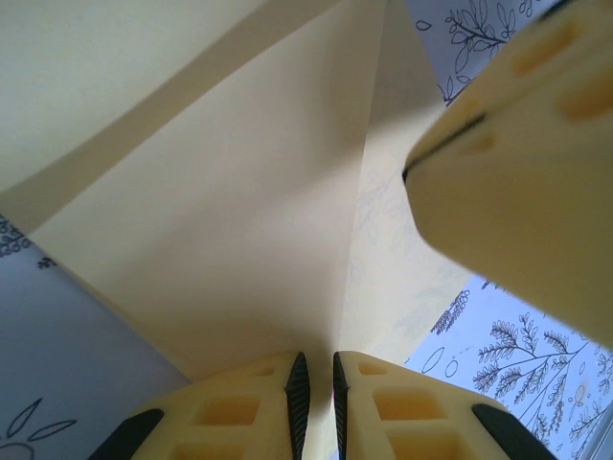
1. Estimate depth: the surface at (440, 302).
11.9 cm
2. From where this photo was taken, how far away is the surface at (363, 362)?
8.1 cm
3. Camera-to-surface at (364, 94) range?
9.3 cm
